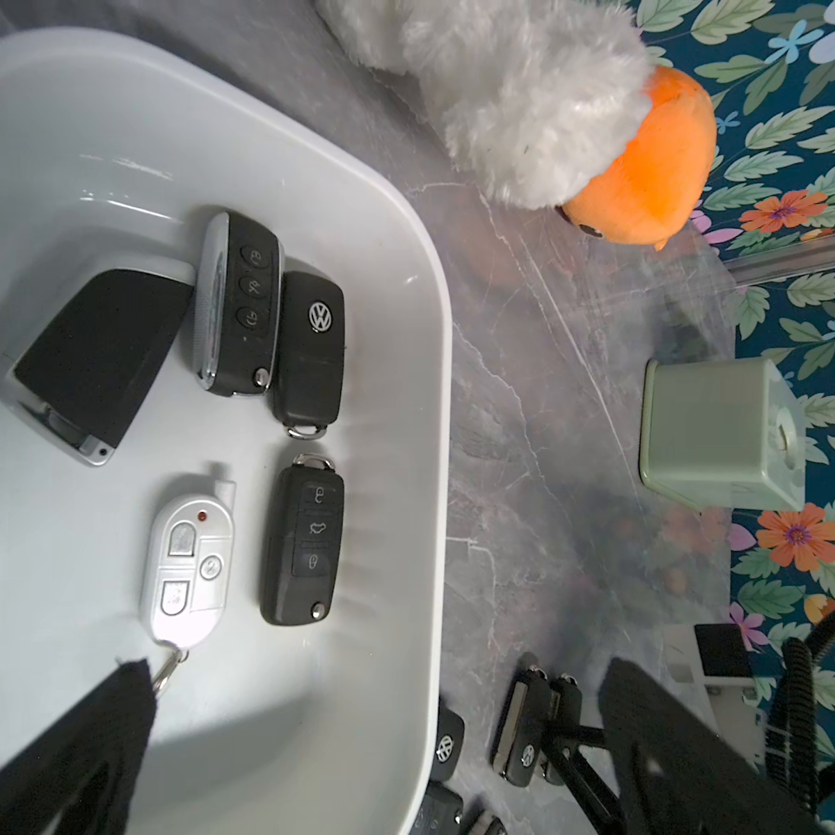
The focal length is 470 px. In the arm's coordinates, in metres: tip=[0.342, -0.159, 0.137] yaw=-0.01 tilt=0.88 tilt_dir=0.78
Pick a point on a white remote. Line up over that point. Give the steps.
White remote: pixel (187, 564)
Where the gripper would land: (198, 587)
Error right in the image: about -0.005 m
Error up in the image: about 0.009 m
Image right, in the arm's axes = (cos(yaw), sin(yaw)) = (cos(-0.01), sin(-0.01)) = (1.000, -0.010)
Image up, in the arm's axes = (-sin(yaw), cos(yaw)) = (0.010, 1.000)
Move = error right * image right + error up * image up = -0.005 * (1.000, -0.010) + 0.009 * (0.010, 1.000) = (-0.005, 0.009) m
New position = tip + move = (0.342, -0.159) + (-0.005, 0.009) = (0.337, -0.150) m
Distance to move = sqrt((-0.005)^2 + 0.009^2) = 0.010 m
Lined up before the move (within 0.02 m)? 0.010 < 0.02, so yes
